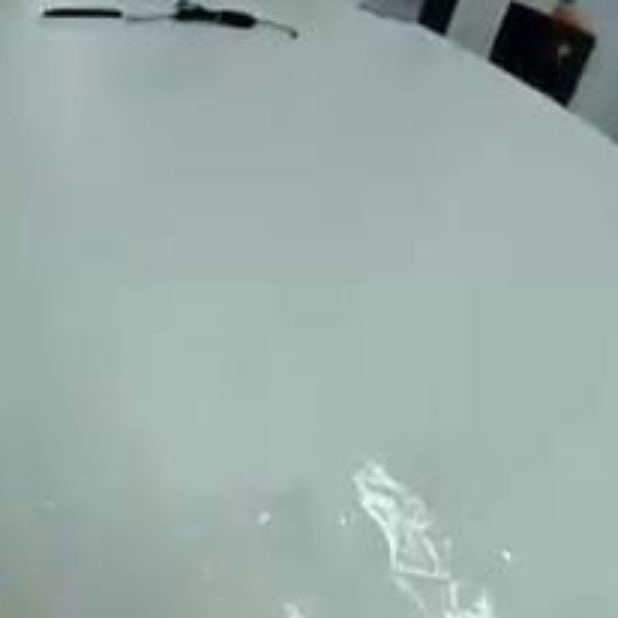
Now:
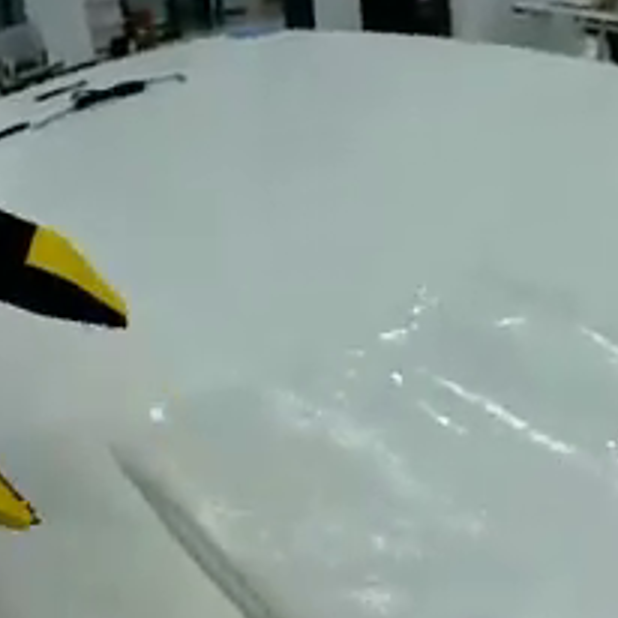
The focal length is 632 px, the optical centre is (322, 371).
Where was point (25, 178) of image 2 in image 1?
[78, 84]
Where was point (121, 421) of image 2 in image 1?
[25, 491]
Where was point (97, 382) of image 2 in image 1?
[22, 420]
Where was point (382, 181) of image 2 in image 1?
[436, 275]
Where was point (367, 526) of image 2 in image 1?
out of view
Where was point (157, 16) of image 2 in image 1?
out of view
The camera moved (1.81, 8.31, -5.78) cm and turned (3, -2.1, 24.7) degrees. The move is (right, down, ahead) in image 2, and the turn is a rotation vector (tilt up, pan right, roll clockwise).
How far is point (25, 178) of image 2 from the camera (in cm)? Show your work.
Match in image 1: (78, 84)
Lens distortion: too large to triangulate
Depth ≈ 67.3 cm
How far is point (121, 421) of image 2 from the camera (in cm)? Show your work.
Match in image 1: (25, 491)
Lens distortion: too large to triangulate
Depth ≈ 29.7 cm
